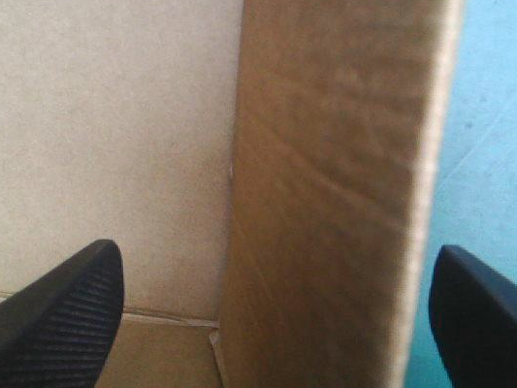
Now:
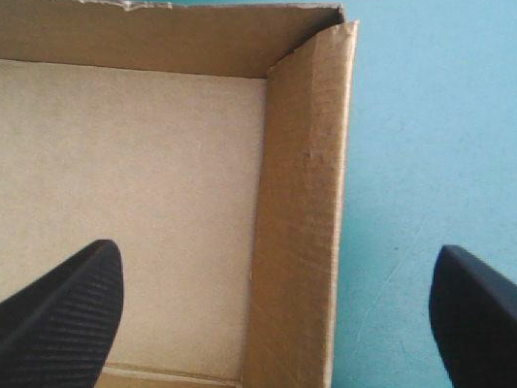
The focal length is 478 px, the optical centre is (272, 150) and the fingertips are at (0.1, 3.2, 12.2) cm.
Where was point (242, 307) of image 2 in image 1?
[216, 216]
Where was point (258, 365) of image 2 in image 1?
[239, 326]
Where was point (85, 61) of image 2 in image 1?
out of view
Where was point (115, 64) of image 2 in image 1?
out of view
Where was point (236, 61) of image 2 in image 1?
out of view
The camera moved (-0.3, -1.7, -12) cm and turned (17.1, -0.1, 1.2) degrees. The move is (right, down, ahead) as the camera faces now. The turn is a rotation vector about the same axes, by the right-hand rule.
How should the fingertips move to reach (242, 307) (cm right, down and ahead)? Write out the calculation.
In image 1: (216, 216)
Lens distortion: small
Without the rotation = (216, 216) rotated by (-17.1, 0.1, -1.2) degrees = (215, 374)
Shift in y = 374 - 307 = 67 px
Pixels from centre = 374 - 150 = 224 px
Depth = (focal length * move down - pixels from centre * move ahead) / shift = (478 * (-1.7) - 224 * (-12)) / 67 = (-812.6 - (-2688)) / 67 = 1875.4 / 67 = 28.0 cm
Right of the camera = (x - centre x) * depth / focal length = (242 - 272) * 28.0 / 478 = -1.8 cm
Down from the camera = (y - centre y) * depth / focal length = (307 - 150) * 28.0 / 478 = 9.2 cm
From the fingertips = (right, down, depth) - fingertips = (-1.8, 9.2, 28.0) - (0.1, 3.2, 12.2) = (-1.9, 6.0, 15.8) cm
Between the fingers? no
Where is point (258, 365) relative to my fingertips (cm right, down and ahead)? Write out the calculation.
In image 1: (239, 326)
Lens distortion: small
Without the rotation = (239, 326) rotated by (-17.1, 0.1, -1.2) degrees = (240, 515)
Shift in y = 515 - 365 = 150 px
Pixels from centre = 515 - 150 = 365 px
Depth = (focal length * move down - pixels from centre * move ahead) / shift = (478 * (-1.7) - 365 * (-12)) / 150 = (-812.6 - (-4380)) / 150 = 3567.4 / 150 = 23.8 cm
Right of the camera = (x - centre x) * depth / focal length = (258 - 272) * 23.8 / 478 = -0.7 cm
Down from the camera = (y - centre y) * depth / focal length = (365 - 150) * 23.8 / 478 = 10.7 cm
From the fingertips = (right, down, depth) - fingertips = (-0.7, 10.7, 23.8) - (0.1, 3.2, 12.2) = (-0.8, 7.5, 11.6) cm
Between the fingers? no
